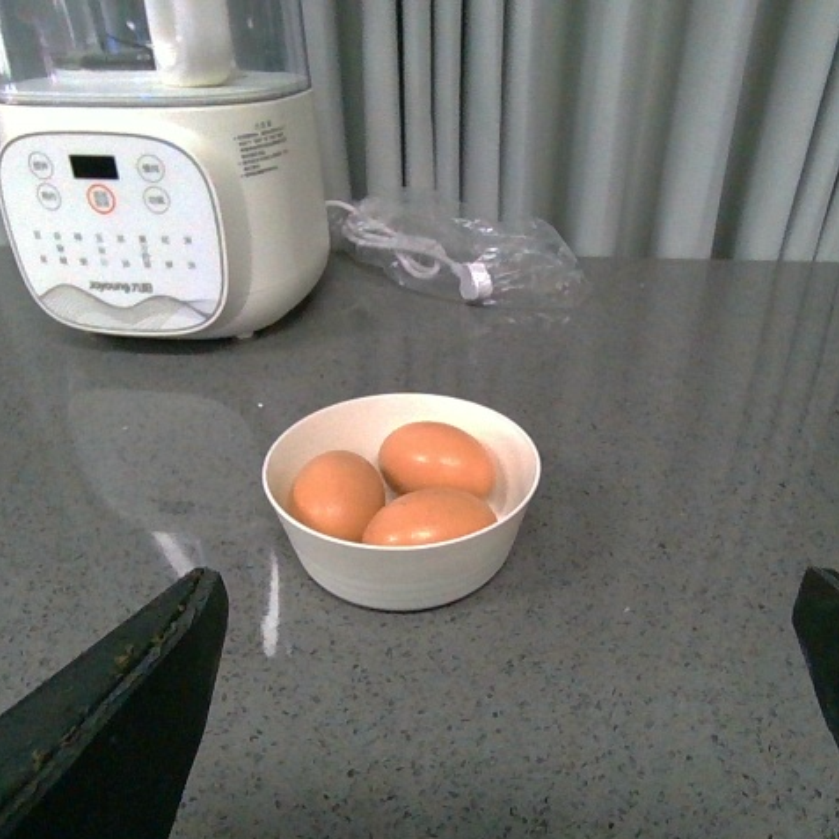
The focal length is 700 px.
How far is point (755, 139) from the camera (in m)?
0.68
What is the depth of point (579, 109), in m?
0.67
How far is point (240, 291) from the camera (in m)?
0.48
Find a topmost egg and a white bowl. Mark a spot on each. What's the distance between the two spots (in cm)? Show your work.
Topmost egg: at (423, 456), depth ≈ 32.7 cm
White bowl: at (417, 576), depth ≈ 27.1 cm
Offset in the image plane ≈ 4.4 cm
Depth offset = 32.7 − 27.1 = 5.6 cm
Distance = √(offset in the image plane² + depth offset²) = √(4.4² + 5.6²) = 7.1 cm
